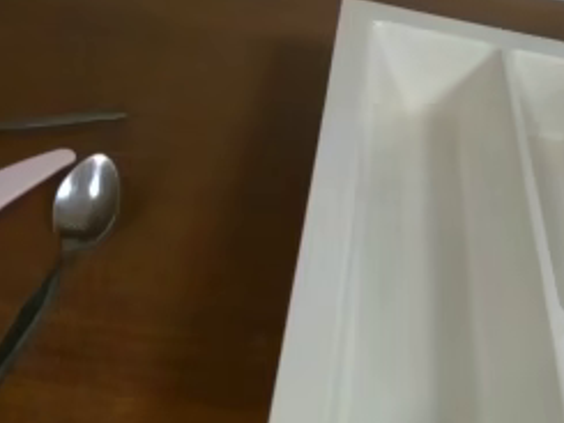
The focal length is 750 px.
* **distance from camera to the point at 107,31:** 45.5 cm
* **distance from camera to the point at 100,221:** 32.1 cm
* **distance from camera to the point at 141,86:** 41.5 cm
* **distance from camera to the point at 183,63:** 43.8 cm
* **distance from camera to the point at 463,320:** 31.3 cm
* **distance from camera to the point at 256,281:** 31.6 cm
